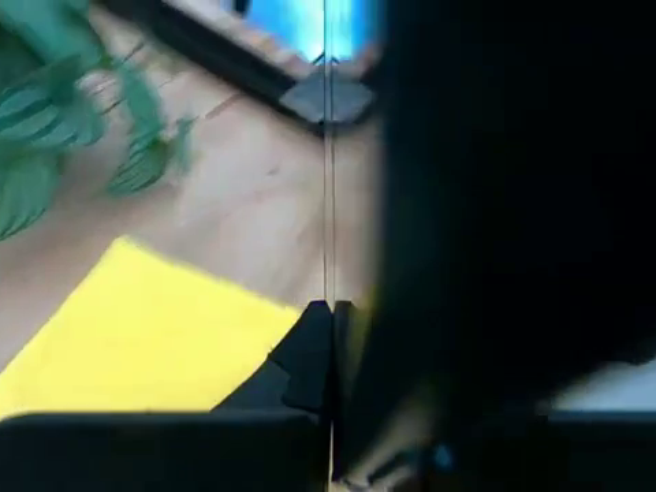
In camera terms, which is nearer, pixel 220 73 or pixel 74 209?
pixel 74 209

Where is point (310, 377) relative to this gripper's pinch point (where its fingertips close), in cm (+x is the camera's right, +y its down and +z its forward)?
(-0.8, 0.0, -4.1)

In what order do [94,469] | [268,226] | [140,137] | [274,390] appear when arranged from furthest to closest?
1. [268,226]
2. [140,137]
3. [274,390]
4. [94,469]

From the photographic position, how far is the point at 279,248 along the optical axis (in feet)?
1.255

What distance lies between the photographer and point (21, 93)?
24.1cm

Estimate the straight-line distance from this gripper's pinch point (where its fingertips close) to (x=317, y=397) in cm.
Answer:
4.6

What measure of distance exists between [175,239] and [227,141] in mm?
152

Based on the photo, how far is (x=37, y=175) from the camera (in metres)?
0.248

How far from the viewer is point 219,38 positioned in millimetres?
551

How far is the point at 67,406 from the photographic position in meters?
0.232

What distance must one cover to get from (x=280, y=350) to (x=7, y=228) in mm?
241

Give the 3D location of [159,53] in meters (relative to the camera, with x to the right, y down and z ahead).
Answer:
(-0.195, -0.222, 0.503)

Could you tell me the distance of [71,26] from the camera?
270 mm

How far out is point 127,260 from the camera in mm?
308

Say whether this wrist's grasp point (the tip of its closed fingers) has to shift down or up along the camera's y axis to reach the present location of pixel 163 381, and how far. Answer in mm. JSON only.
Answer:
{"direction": "down", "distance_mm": 62}

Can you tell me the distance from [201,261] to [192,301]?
0.133ft

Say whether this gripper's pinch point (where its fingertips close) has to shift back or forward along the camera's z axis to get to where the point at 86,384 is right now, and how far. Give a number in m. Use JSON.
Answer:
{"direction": "forward", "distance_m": 0.134}

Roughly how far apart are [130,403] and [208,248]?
5.41 inches

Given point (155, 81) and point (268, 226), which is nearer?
point (268, 226)

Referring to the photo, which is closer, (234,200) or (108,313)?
(108,313)

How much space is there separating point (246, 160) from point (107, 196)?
14.5cm

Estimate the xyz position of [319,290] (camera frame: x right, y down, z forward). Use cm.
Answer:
(-0.8, 3.7, 37.0)

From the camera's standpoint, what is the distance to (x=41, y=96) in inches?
9.84

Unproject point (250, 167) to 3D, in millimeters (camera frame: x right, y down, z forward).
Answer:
(-78, -78, 441)

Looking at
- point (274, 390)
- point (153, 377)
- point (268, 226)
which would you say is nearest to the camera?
point (274, 390)

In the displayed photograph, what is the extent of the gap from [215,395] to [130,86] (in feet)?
0.740

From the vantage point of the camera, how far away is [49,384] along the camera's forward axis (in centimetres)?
23.6
